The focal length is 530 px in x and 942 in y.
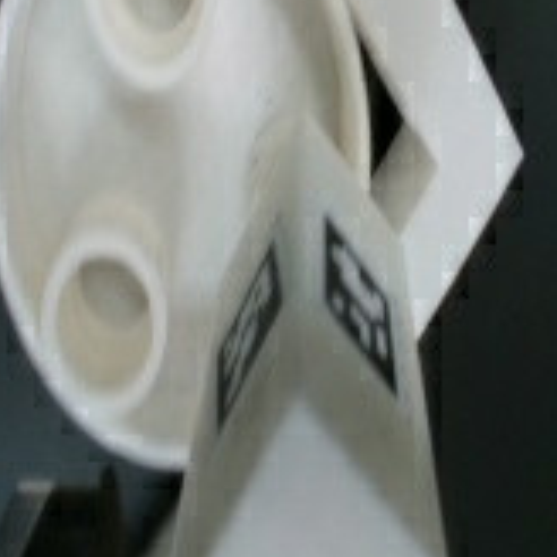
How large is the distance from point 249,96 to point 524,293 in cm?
11.9

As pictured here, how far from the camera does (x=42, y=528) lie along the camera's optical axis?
0.251 ft

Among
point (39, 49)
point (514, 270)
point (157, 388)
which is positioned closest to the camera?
point (39, 49)

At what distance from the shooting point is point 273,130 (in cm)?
16.8

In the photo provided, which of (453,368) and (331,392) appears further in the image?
(453,368)

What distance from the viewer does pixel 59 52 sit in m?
0.155

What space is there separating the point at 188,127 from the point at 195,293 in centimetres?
3.2

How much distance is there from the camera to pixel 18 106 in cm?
15.5

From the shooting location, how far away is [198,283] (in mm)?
178

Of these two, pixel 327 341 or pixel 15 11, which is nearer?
pixel 327 341

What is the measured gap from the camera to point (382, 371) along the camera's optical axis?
10.6cm

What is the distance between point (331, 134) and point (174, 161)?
49mm

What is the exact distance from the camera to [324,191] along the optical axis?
123 millimetres

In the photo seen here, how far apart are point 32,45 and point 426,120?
0.366ft

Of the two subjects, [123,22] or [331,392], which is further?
[123,22]

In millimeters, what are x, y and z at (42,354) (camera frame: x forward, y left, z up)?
(154, 65, -12)

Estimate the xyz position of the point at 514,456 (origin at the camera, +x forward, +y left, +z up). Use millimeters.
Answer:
(225, -100, -43)

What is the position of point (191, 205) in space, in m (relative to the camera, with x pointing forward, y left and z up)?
(0.172, 0.027, 0.013)

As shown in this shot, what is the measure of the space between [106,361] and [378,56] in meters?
0.094

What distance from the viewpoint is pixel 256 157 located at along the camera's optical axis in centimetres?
17.0

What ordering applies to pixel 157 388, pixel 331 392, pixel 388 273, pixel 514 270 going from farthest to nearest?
pixel 514 270 > pixel 157 388 > pixel 388 273 > pixel 331 392

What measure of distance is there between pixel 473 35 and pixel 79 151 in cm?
12.9

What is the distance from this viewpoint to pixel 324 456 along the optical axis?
0.279 feet
